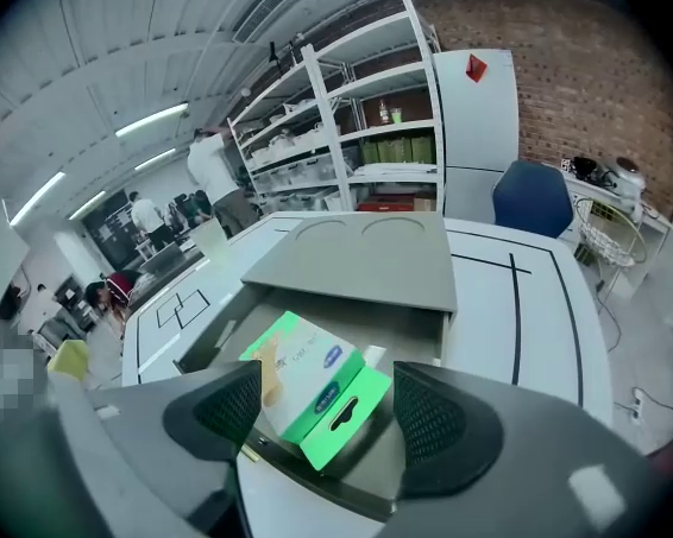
Question: Is pixel 271,292 out past 60 centimetres from the camera? (yes/no)
Answer: no

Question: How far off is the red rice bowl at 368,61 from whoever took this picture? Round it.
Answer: not in the image

Question: Is the gap between the camera and pixel 307,145 smaller than 120 centimetres? (yes/no)
Answer: no

Question: Straight-line distance, pixel 308,264 to the open box at 426,334? Round it.
Answer: approximately 14 centimetres

